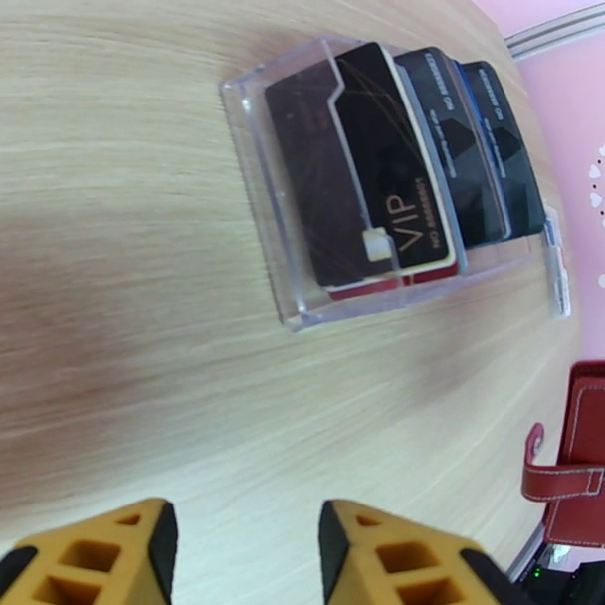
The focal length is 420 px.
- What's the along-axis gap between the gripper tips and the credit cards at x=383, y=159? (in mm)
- 85 mm
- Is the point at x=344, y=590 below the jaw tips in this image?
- yes
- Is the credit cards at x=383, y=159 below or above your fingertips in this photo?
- above
